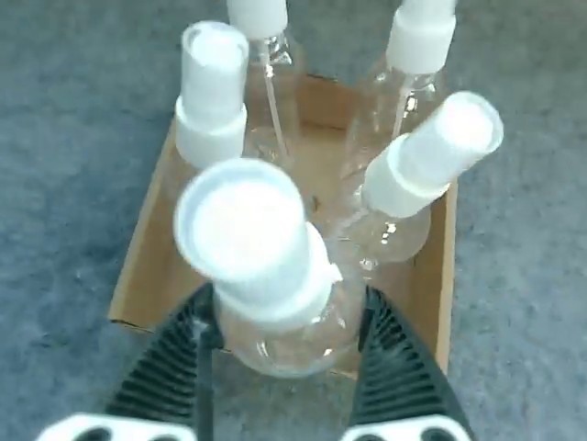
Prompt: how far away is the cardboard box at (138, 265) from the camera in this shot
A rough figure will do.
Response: Close to 19cm.

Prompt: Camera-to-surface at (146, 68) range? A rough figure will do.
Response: Depth: 28cm.

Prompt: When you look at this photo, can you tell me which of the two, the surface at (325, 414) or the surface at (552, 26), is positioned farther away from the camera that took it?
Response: Probably the surface at (552, 26).

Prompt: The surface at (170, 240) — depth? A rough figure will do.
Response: Its depth is about 23cm.

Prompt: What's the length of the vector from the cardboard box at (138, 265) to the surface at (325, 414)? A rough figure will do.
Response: Close to 12cm.

